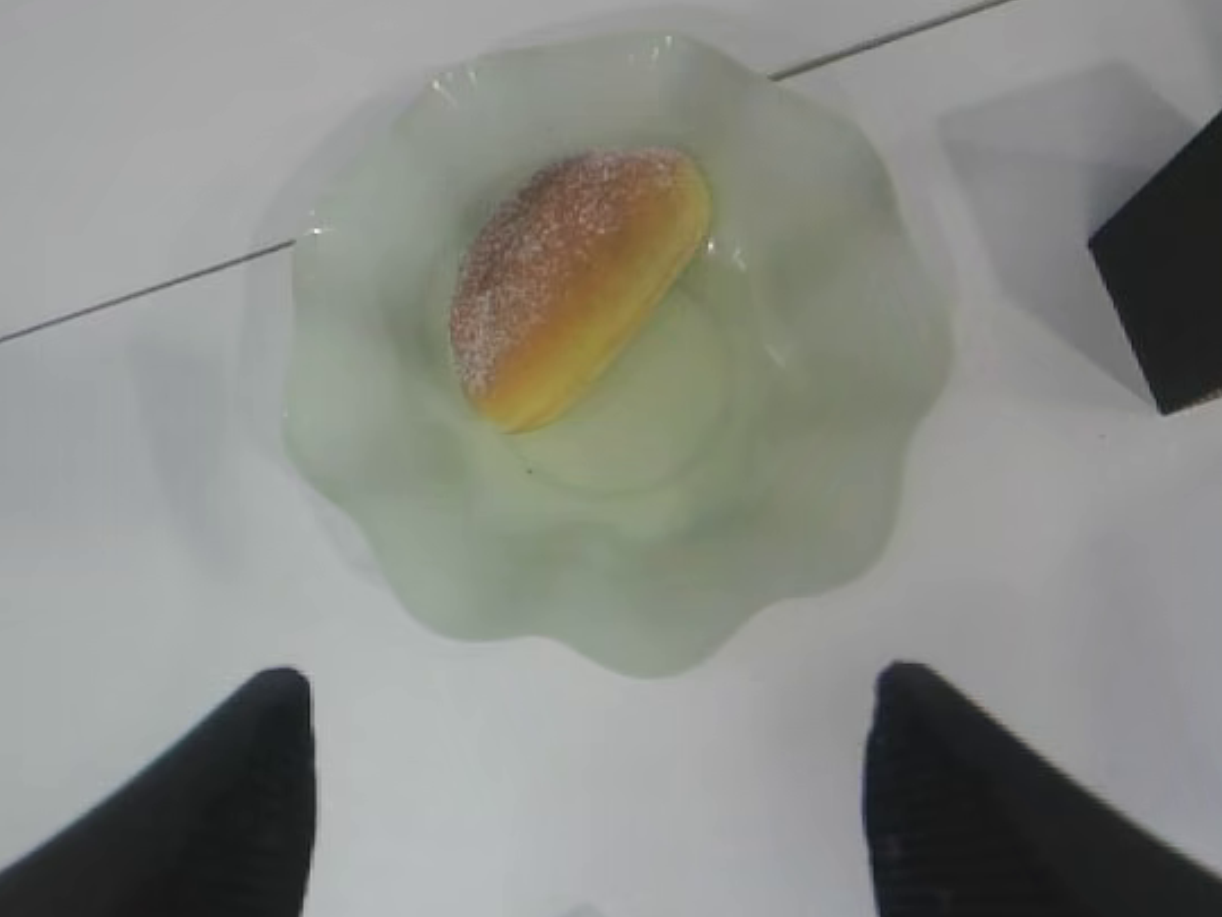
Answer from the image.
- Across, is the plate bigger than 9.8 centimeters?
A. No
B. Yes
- B. Yes
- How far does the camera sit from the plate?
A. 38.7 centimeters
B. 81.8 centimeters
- A. 38.7 centimeters
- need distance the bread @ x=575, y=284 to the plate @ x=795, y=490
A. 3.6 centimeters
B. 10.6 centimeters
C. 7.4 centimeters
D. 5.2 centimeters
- B. 10.6 centimeters
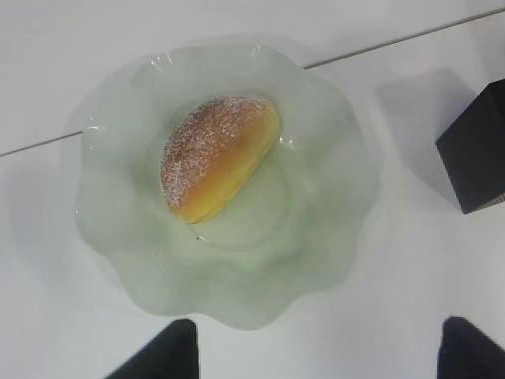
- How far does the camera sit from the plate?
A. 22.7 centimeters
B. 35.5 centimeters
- B. 35.5 centimeters
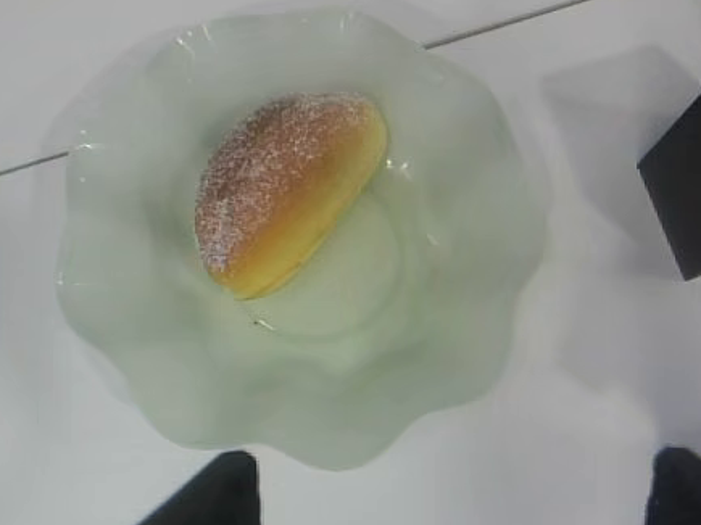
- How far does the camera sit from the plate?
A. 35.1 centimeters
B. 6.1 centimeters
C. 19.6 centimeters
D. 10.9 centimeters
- A. 35.1 centimeters
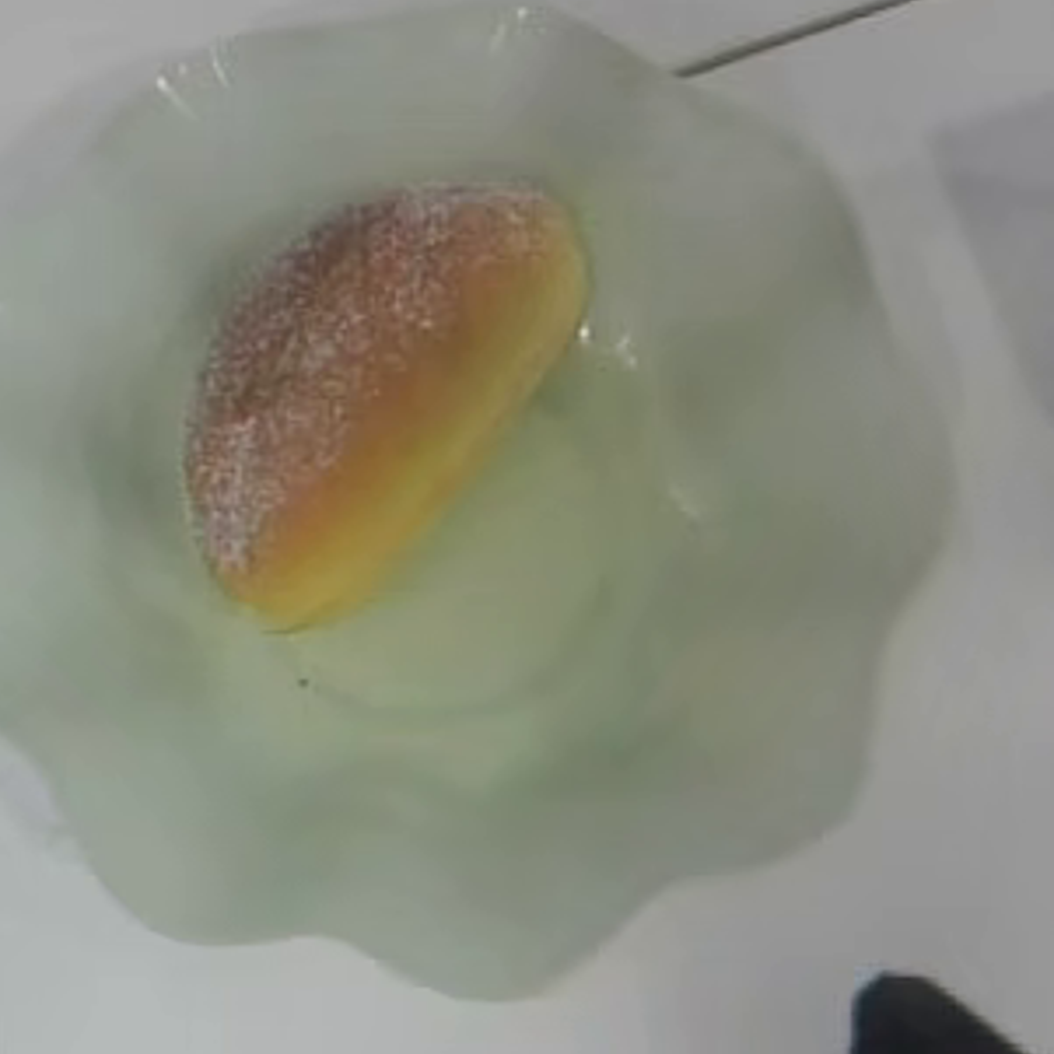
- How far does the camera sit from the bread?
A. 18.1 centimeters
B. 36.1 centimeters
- B. 36.1 centimeters
